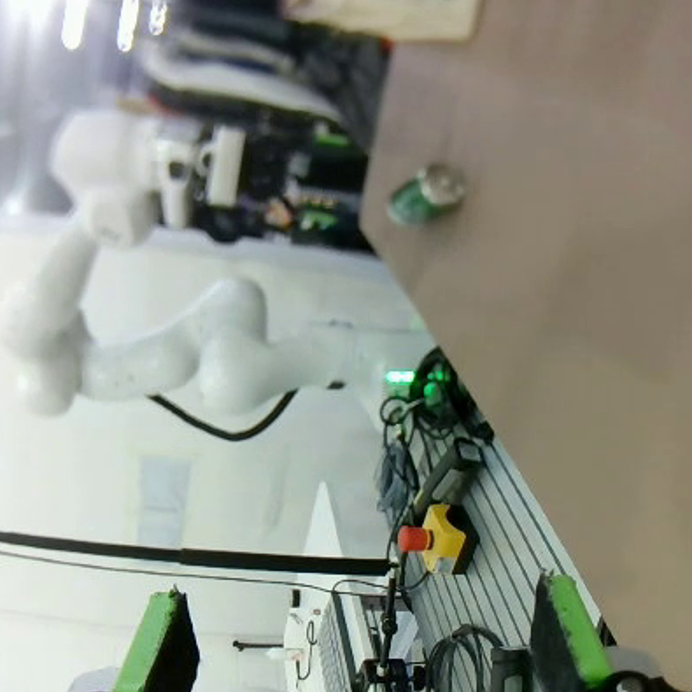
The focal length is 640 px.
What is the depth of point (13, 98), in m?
1.779
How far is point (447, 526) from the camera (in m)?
0.896
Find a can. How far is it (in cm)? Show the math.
Position in the image: (423, 195)
Opposite edges: (413, 177), (437, 216)
Apparent size = √((437 − 413)² + (216 − 177)²) = 46 px
True size ≈ 5.4 cm
Distance from the camera = focal length × true size / apparent size = 640 × 5.4 / 46 = 75.1 cm
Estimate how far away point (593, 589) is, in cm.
39.2
